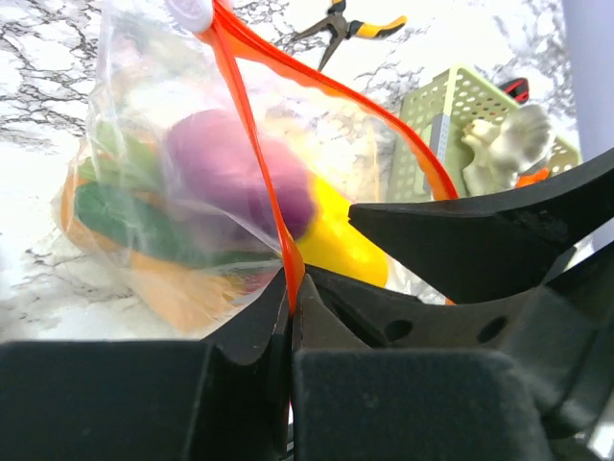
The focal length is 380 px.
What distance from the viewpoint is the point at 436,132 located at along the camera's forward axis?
1.295 ft

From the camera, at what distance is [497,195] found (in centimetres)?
14.1

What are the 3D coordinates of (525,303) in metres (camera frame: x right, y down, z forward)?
(0.043, 0.013, 0.074)

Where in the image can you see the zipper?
[251, 125]

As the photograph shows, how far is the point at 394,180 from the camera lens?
45.4 cm

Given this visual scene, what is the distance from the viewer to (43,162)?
27.3 centimetres

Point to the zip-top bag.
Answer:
(125, 115)

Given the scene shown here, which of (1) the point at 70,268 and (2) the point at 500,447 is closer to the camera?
(2) the point at 500,447

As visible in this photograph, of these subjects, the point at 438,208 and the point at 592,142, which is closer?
the point at 438,208

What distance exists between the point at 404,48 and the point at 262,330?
1.560 ft

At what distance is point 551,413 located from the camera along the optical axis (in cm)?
6.1

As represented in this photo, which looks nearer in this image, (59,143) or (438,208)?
(438,208)

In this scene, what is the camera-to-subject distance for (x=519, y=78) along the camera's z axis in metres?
0.572

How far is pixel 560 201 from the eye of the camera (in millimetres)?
112

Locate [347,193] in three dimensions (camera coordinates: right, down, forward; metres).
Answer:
(0.042, -0.046, 0.418)

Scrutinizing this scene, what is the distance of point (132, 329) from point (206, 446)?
29.9cm

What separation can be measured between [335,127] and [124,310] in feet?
0.900

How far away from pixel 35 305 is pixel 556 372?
12.52 inches

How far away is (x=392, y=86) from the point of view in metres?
0.455
